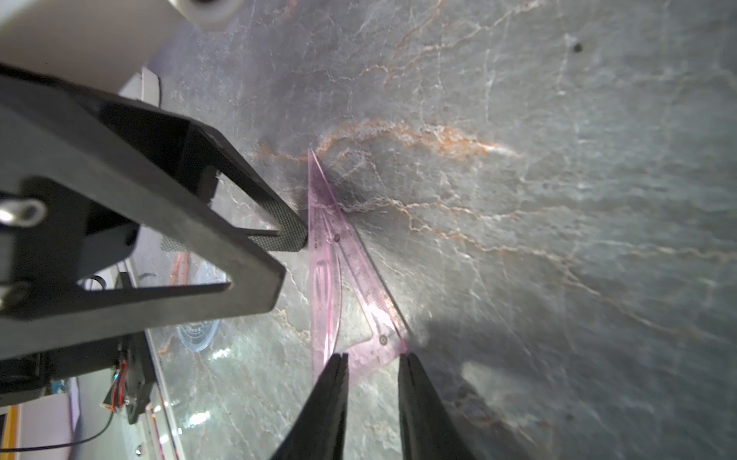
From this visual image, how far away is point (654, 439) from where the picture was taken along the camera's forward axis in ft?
0.219

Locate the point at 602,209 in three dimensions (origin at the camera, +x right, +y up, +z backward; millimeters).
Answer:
(70, 4, -77)

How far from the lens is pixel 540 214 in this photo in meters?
0.086

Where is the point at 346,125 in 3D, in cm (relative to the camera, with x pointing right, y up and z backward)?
(-1.3, 5.0, -14.2)

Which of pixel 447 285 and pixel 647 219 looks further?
pixel 447 285

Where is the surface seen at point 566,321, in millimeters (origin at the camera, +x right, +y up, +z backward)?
(61, -28, -80)

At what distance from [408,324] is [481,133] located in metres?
0.077

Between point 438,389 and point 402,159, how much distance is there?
0.297 feet

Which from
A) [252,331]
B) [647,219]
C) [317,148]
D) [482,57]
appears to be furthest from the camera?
[252,331]

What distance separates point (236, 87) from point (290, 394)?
0.753 feet

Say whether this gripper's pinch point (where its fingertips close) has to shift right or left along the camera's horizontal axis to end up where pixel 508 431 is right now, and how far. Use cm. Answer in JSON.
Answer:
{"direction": "right", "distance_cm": 4.6}

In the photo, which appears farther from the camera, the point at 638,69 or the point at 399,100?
the point at 399,100

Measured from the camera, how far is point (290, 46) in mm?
182

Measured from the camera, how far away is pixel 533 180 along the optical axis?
0.088 m

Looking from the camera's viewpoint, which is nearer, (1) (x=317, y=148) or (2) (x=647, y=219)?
(2) (x=647, y=219)

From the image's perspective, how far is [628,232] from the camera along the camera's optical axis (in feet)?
0.242

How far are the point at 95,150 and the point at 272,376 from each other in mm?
144

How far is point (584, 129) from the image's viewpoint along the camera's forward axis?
8.1 cm

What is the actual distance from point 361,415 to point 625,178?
130mm

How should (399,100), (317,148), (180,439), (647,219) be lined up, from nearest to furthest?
(647,219) → (399,100) → (317,148) → (180,439)

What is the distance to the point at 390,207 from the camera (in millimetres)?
121

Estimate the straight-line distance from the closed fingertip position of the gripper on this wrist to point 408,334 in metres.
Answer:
0.022

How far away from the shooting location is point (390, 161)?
12.3 cm

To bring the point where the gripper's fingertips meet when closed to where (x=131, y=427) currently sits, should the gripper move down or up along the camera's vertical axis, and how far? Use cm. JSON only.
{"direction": "down", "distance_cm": 17.4}

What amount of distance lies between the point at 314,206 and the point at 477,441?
0.402ft

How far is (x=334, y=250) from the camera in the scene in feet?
0.454

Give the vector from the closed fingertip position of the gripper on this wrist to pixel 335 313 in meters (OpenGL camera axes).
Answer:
(-0.018, 0.007, -0.038)
